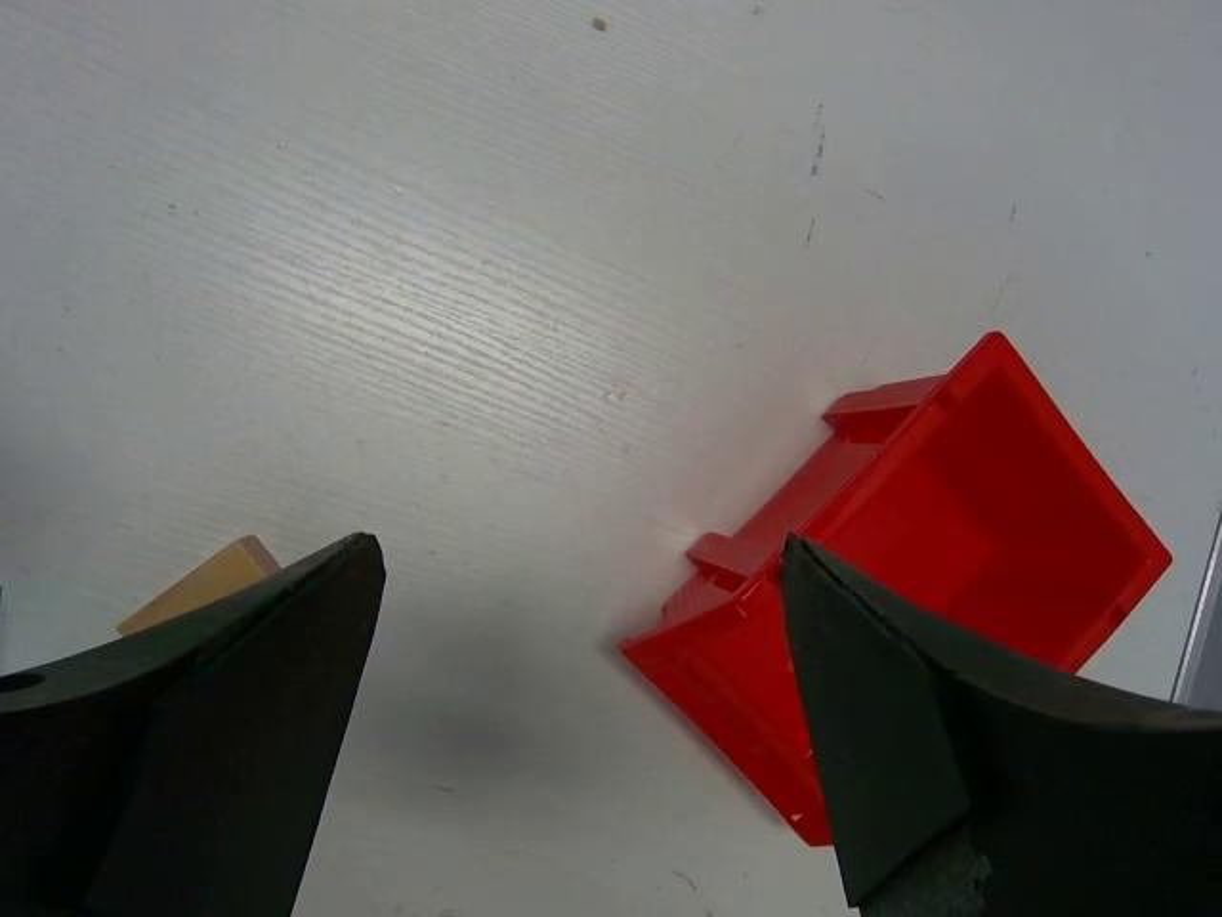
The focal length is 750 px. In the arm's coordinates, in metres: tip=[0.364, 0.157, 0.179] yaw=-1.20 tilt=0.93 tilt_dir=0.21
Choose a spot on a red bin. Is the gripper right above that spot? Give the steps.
Red bin: pixel (951, 486)
Going straight down, the gripper lands at: (512, 520)
Error right in the image: about 0.203 m
Error up in the image: about 0.015 m
Image right, in the arm's axes = (cos(yaw), sin(yaw)) = (cos(-1.20), sin(-1.20)) = (0.362, -0.932)
Image up, in the arm's axes = (-sin(yaw), cos(yaw)) = (0.932, 0.362)
Move = error right * image right + error up * image up = 0.203 * (0.362, -0.932) + 0.015 * (0.932, 0.362) = (0.087, -0.184) m
Goal = tip + move = (0.364, 0.157) + (0.087, -0.184) = (0.451, -0.027) m
Length of the move = sqrt(0.087^2 + (-0.184)^2) = 0.204 m
Lined up (within 0.02 m)? 0.204 >= 0.02, so no
